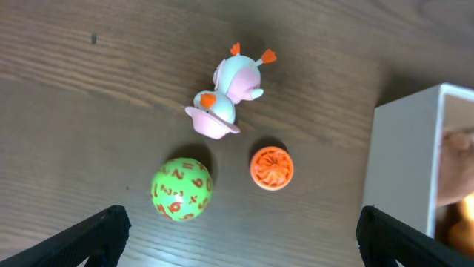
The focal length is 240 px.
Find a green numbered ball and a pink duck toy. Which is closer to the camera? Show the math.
Green numbered ball: pixel (181, 182), depth ≈ 23.2 cm
Pink duck toy: pixel (235, 78), depth ≈ 27.1 cm
Compare the depths: 23.2 < 27.1
Answer: green numbered ball
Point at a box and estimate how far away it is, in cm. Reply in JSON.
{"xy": [412, 119], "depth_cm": 26.4}
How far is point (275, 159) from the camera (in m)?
0.29
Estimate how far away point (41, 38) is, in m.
0.30
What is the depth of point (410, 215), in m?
0.24
